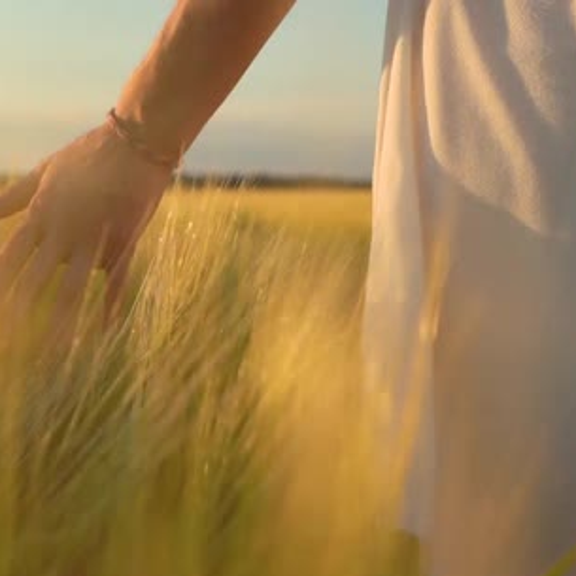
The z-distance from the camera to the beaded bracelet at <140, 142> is 1.3m.
